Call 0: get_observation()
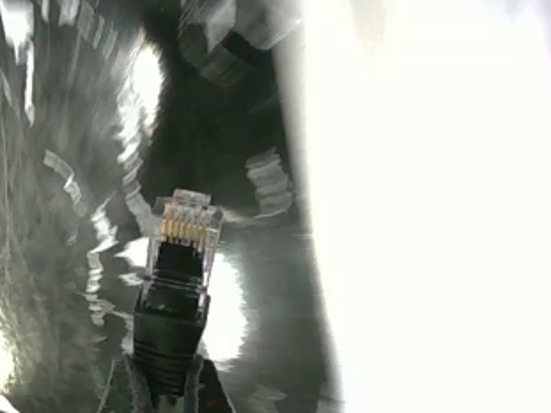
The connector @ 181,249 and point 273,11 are 79 mm apart.
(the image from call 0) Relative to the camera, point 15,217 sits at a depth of 191 mm.
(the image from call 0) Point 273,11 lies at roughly 178 mm from the camera.
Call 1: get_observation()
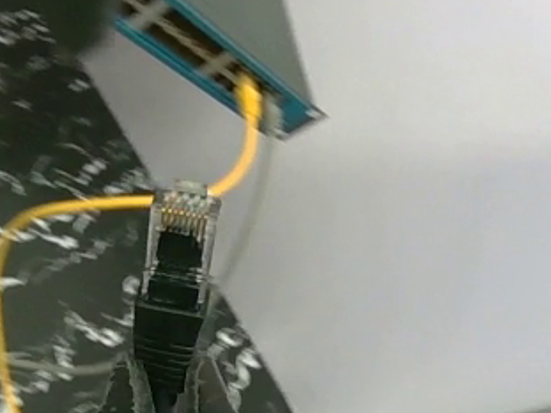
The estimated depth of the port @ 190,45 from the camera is 458 mm.
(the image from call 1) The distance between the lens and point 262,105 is 512 mm.
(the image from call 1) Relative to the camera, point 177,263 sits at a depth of 123 mm.
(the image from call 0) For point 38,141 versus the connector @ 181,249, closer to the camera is the connector @ 181,249.
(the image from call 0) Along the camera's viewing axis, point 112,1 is 174 mm out.
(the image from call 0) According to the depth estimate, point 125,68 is 180 mm from the camera.
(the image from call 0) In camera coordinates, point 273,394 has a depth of 216 mm.
